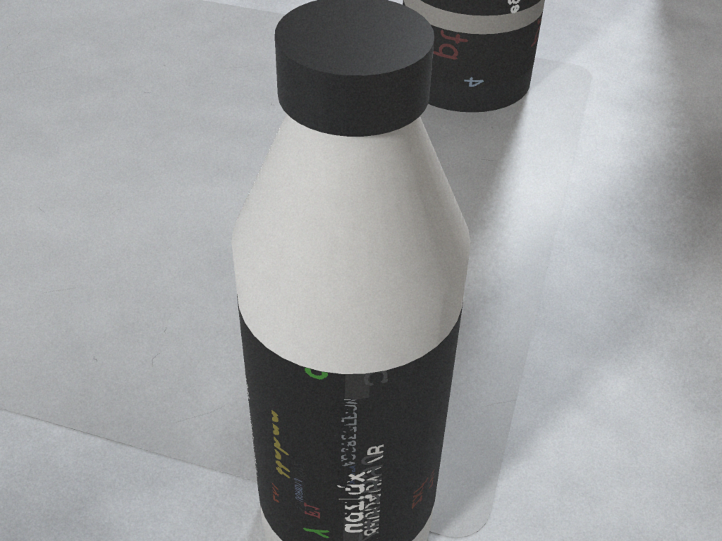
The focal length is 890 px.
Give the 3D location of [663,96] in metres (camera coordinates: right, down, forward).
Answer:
(0.157, -0.091, 0.461)

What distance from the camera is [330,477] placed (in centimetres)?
22.2

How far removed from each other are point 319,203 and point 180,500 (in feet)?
0.484

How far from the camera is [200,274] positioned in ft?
1.175

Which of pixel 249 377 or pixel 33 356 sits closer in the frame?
pixel 249 377

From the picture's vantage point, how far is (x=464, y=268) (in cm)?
19.5

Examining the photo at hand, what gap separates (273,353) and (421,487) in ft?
0.227

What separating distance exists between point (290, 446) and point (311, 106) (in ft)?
0.305

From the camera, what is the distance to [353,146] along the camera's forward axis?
16.9 centimetres

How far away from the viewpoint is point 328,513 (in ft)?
0.768

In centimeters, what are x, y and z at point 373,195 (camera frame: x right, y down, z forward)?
(0.2, -1.5, 17.3)

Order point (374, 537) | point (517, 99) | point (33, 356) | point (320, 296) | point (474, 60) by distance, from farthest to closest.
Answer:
point (517, 99) > point (474, 60) > point (33, 356) > point (374, 537) > point (320, 296)

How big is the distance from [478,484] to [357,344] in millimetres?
122

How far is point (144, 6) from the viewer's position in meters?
0.519

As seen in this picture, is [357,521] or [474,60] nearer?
[357,521]

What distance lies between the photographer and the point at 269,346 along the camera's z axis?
198 mm

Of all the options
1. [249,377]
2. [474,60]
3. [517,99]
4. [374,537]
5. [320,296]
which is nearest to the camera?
[320,296]

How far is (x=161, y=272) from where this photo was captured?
1.176 ft

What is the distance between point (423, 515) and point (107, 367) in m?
0.133

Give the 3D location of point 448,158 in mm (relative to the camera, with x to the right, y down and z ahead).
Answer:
(41, -53, 418)

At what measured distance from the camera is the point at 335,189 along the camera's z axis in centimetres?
17.3

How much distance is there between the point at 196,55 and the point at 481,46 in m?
0.159
